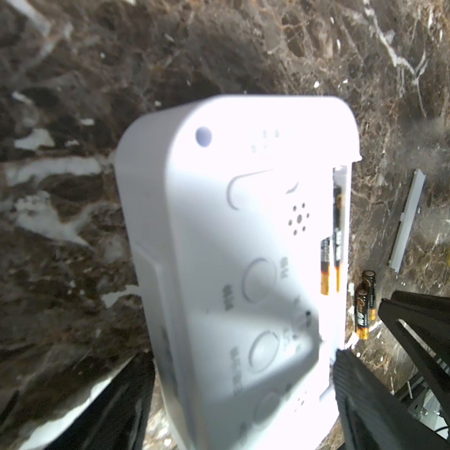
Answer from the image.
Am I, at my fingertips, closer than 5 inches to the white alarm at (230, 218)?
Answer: yes
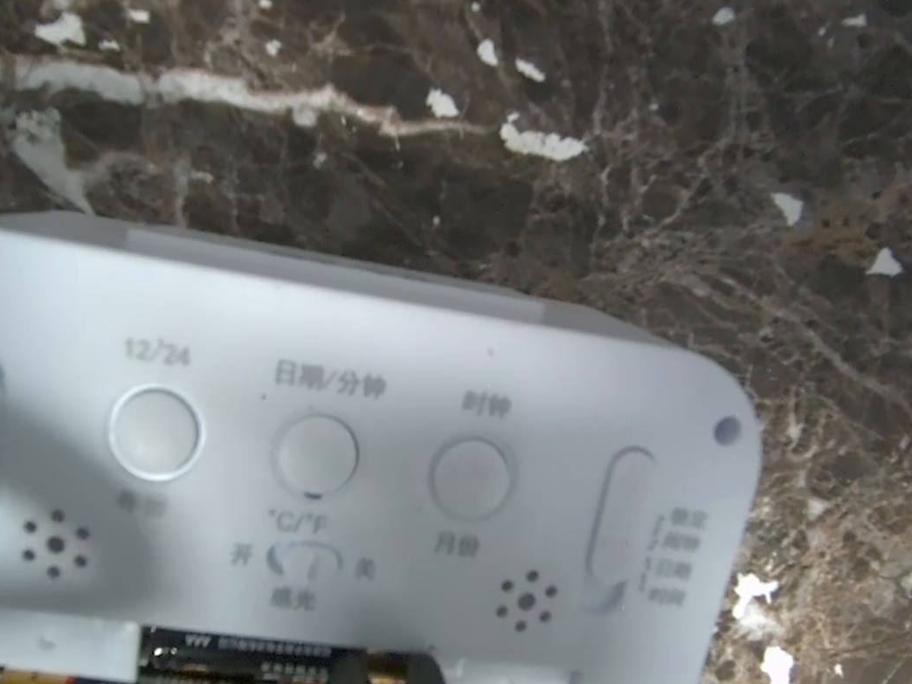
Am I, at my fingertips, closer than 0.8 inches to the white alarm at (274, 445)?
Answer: no
